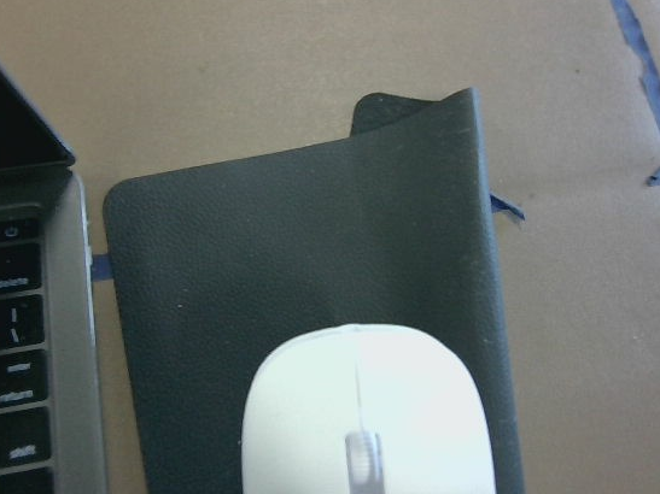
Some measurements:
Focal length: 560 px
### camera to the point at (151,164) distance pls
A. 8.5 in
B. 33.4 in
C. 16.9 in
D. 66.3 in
A

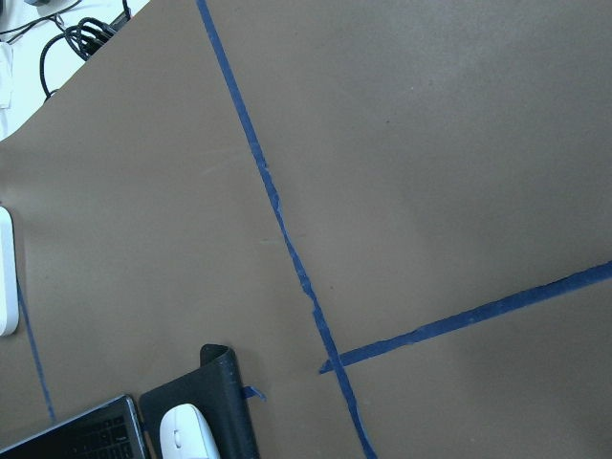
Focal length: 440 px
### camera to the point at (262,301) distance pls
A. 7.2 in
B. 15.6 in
B

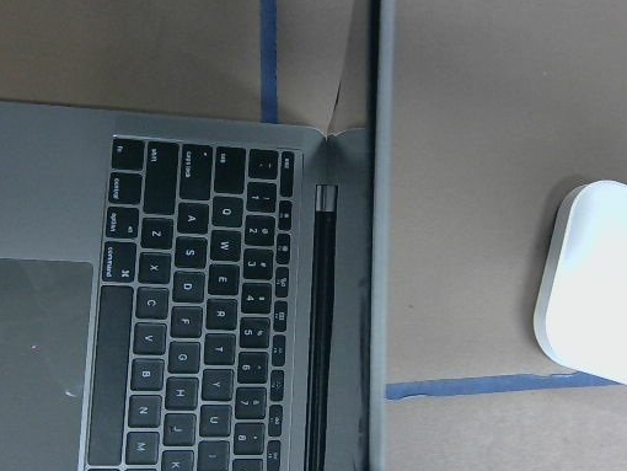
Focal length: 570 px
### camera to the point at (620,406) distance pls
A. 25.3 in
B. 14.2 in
B

